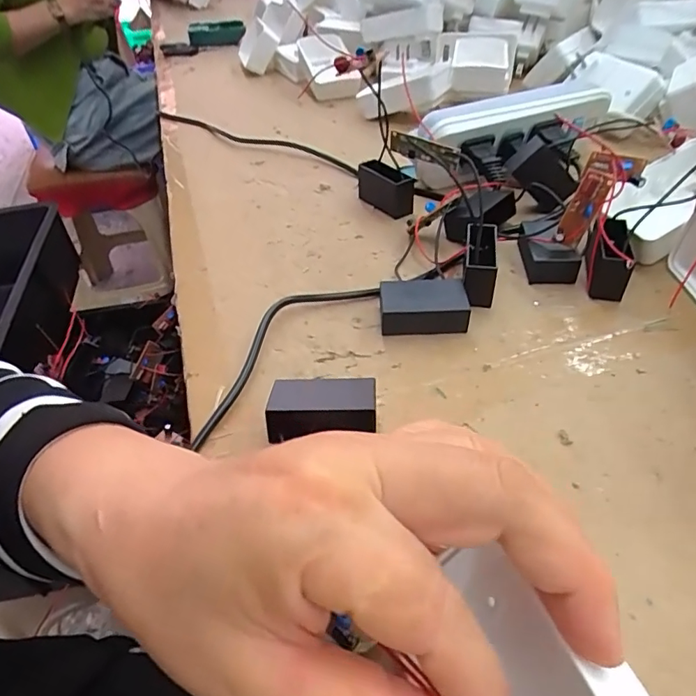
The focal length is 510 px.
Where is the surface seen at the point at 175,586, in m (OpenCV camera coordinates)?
(-0.039, 0.053, 0.114)

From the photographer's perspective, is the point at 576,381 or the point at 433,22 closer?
the point at 576,381

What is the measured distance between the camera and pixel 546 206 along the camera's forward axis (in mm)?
393

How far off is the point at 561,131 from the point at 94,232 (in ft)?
4.885

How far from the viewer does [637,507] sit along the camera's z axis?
0.207 m

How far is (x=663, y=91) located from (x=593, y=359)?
348 millimetres

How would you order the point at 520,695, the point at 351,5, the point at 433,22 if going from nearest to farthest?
the point at 520,695, the point at 433,22, the point at 351,5

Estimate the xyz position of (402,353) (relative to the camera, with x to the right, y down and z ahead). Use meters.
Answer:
(0.030, 0.003, 0.282)

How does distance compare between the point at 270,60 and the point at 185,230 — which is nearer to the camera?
the point at 185,230

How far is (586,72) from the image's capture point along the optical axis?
49.8cm

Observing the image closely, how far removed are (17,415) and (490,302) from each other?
9.62 inches

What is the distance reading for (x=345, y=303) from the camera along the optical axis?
31.2 cm

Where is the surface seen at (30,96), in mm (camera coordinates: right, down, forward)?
(-677, -536, 1086)

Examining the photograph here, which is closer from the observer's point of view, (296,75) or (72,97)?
(296,75)

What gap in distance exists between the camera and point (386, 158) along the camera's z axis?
386mm

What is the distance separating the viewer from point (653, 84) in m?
0.451

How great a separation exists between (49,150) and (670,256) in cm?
136.5

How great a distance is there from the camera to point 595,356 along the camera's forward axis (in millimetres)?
267

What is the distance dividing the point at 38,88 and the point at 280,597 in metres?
1.306

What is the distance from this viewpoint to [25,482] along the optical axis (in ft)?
0.583

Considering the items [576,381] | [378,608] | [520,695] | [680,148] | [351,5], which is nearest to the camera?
[378,608]

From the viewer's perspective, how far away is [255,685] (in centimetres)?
11.2
